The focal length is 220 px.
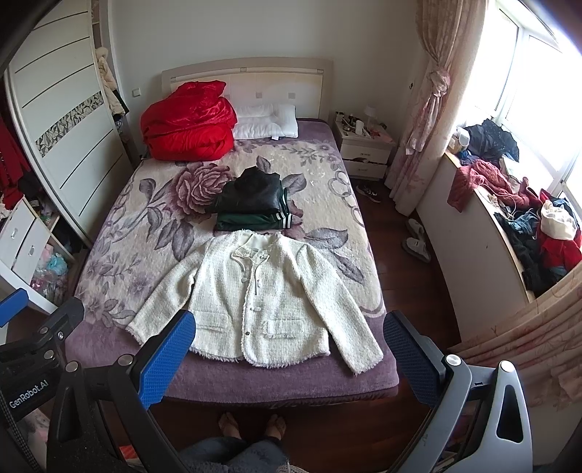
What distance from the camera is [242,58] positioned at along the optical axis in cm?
120.8

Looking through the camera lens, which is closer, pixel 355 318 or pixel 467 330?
pixel 355 318

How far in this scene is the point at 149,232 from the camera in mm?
905

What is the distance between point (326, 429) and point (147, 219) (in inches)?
52.19

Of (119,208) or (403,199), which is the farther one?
(403,199)

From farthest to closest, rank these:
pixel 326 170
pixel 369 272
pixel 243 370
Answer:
pixel 326 170 → pixel 369 272 → pixel 243 370

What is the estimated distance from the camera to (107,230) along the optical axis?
0.892m

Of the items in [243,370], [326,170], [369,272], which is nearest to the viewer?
[243,370]

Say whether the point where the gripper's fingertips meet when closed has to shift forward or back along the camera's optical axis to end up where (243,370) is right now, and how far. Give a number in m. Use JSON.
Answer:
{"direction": "forward", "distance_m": 0.458}

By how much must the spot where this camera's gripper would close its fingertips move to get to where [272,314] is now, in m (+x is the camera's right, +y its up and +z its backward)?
(-0.048, -0.189, -0.570)

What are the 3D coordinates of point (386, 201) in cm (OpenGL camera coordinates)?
(79.8, 33.6, -167.0)

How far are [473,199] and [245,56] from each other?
5.934 ft

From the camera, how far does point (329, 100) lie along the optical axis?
1.503 meters

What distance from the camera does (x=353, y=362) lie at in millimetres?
591

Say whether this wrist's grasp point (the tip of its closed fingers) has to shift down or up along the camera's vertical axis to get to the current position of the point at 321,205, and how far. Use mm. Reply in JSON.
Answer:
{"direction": "up", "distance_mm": 211}

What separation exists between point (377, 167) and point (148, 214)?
1694 millimetres

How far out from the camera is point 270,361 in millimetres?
598

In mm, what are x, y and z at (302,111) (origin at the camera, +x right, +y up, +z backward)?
(122, 1044, -1561)

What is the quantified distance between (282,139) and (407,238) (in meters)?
1.085

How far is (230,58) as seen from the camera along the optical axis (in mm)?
1205

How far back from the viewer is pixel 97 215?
1300mm

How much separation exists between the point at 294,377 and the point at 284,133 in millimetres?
1376

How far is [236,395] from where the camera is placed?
545 mm

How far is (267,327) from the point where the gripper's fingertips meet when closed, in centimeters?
58.3

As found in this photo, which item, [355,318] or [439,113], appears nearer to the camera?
[355,318]

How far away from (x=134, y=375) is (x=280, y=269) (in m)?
0.734

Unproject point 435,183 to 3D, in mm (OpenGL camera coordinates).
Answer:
(1045, 423, -1301)
